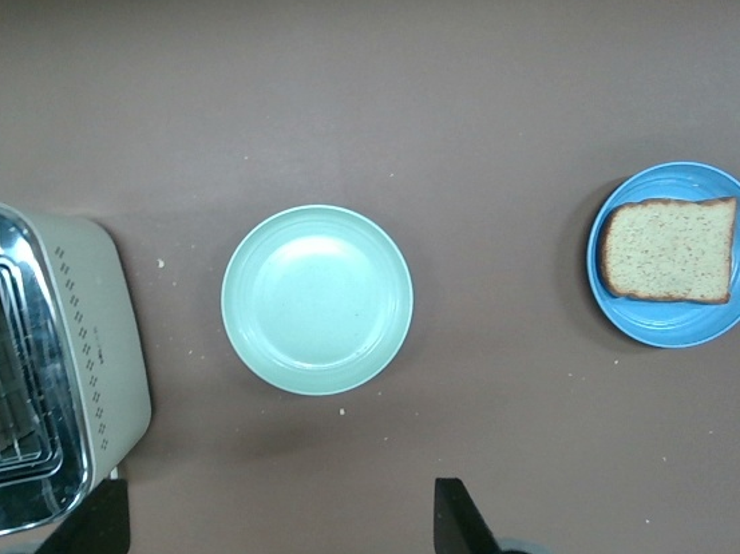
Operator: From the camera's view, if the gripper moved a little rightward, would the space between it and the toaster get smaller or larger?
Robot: Larger
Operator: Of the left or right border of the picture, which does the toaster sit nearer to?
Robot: Left
